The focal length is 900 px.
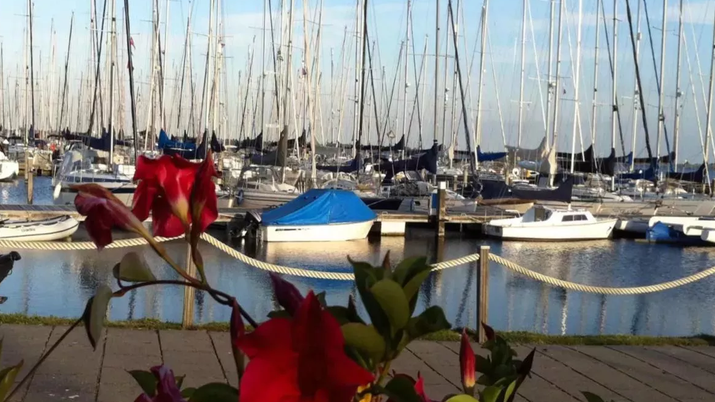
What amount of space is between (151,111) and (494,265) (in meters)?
19.5

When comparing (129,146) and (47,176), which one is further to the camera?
(47,176)

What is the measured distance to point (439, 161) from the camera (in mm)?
51417

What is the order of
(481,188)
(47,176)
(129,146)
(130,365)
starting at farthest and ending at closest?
(47,176)
(129,146)
(481,188)
(130,365)

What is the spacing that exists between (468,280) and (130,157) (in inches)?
1047

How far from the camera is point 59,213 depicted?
26343 mm

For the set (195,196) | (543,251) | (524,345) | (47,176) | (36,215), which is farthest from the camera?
(47,176)

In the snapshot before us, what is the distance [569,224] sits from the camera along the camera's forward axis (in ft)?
113

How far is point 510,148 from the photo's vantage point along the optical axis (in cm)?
4776

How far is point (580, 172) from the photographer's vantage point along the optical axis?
147 feet

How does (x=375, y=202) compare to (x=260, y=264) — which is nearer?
(x=260, y=264)

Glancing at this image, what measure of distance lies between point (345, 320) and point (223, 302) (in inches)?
9.4

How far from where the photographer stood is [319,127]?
50.7 m

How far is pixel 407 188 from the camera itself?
41498 mm

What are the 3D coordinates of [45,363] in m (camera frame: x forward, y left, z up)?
(7.33, 2.56, -1.33)

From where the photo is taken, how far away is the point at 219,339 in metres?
8.70

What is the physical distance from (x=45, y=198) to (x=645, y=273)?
27.7 metres

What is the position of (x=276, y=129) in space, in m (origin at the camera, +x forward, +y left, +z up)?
(51.06, 4.62, 4.10)

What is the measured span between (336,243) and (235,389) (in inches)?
1150

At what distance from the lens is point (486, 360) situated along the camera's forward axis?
1899 millimetres

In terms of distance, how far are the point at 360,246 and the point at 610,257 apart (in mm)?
8720

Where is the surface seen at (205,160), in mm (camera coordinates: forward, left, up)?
(1430, 243, 65)
